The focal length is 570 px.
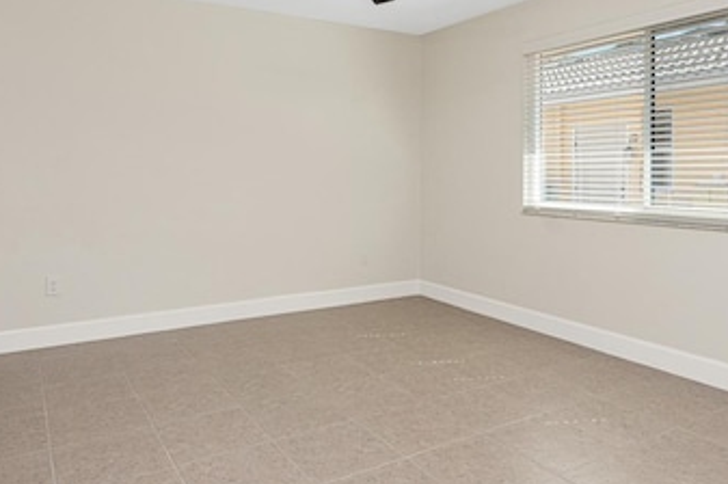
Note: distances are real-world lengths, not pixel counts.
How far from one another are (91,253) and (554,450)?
10.6 ft

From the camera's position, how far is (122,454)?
253cm

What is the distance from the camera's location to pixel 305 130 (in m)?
4.82

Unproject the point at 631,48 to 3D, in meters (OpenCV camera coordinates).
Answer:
(1.76, -1.28, 3.65)

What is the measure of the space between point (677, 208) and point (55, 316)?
13.6ft

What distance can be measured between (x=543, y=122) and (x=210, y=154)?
2.60 meters

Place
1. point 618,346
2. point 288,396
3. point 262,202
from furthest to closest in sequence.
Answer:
point 262,202, point 618,346, point 288,396

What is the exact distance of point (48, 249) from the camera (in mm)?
3876

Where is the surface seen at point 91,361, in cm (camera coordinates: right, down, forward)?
(-173, 74, 365)

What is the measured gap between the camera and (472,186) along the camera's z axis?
492 centimetres

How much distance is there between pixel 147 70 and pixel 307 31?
4.65 ft

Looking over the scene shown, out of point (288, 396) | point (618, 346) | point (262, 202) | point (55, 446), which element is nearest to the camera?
point (55, 446)

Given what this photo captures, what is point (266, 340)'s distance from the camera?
4.12 meters

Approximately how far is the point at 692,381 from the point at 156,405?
9.79 feet

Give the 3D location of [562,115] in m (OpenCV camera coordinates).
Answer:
(1.48, -0.96, 4.17)

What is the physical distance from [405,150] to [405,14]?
1320 mm

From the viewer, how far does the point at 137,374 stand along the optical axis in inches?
135

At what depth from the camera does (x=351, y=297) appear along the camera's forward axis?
17.1 feet

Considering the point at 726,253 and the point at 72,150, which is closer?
the point at 726,253

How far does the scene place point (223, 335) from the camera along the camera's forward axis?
4212 millimetres

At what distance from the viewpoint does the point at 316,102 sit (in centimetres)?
485

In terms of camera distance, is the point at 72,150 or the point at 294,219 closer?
the point at 72,150

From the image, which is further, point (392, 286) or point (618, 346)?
point (392, 286)
